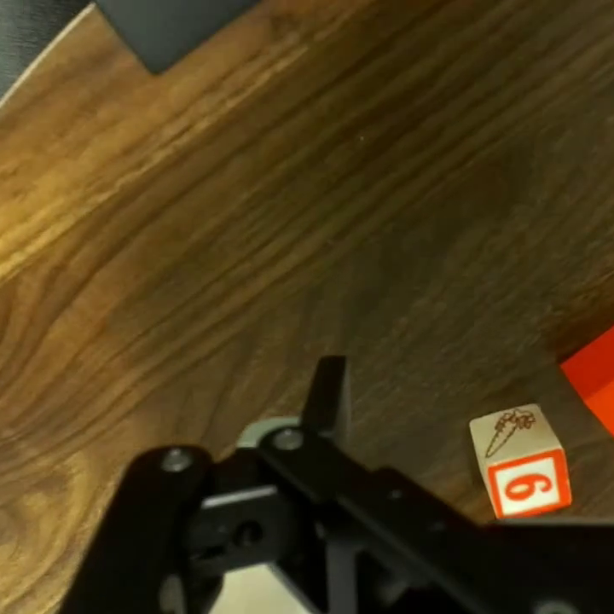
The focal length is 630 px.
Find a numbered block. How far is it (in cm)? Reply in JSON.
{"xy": [518, 450], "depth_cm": 23.6}
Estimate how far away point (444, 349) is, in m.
0.25
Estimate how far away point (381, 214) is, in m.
0.22
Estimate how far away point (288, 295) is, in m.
0.23
